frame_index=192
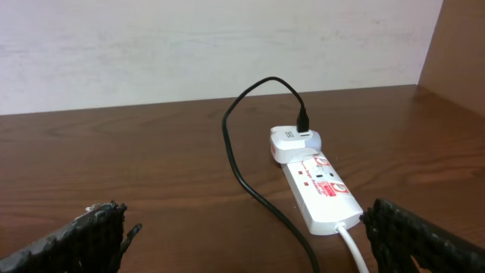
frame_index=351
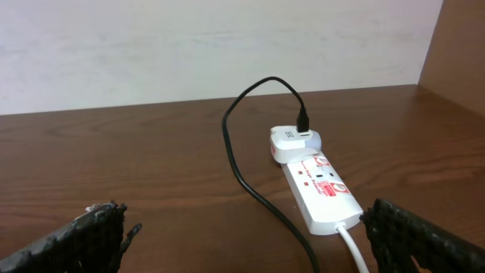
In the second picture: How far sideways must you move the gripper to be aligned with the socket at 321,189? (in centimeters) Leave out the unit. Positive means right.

10.0

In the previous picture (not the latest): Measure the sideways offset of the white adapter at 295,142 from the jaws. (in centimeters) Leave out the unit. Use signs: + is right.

7.5

